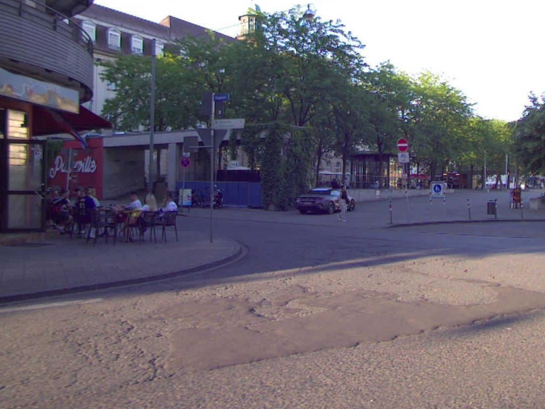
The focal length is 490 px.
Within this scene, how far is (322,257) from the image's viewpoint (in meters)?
9.95

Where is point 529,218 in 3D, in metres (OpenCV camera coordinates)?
(11.64, 0.59, 21.60)

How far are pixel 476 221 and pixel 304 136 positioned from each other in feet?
45.2

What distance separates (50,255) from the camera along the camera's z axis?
31.8 feet

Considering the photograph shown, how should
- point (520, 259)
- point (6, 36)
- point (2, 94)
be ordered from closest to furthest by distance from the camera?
1. point (520, 259)
2. point (6, 36)
3. point (2, 94)

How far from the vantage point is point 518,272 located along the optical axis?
25.3 feet

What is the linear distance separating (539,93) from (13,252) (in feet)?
95.2

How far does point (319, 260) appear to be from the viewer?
9.64 m

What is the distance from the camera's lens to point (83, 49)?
12949mm

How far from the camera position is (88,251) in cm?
1036

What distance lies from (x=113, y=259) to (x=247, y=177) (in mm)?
21294

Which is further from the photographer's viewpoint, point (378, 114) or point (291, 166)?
point (378, 114)

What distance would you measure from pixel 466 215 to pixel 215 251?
612 inches

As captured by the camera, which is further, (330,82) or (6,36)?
(330,82)

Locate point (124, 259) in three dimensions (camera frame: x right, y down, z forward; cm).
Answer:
(-278, 99, 965)

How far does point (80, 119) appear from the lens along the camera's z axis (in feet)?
51.5

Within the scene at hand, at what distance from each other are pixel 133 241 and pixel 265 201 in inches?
705

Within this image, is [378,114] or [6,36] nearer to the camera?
[6,36]

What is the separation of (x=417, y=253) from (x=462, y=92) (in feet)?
168

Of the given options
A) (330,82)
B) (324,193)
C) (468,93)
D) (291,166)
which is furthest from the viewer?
(468,93)

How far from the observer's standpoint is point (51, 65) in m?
11.3

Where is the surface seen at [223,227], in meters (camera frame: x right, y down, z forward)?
(-1.62, 0.74, 16.87)

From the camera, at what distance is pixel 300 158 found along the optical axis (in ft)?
102
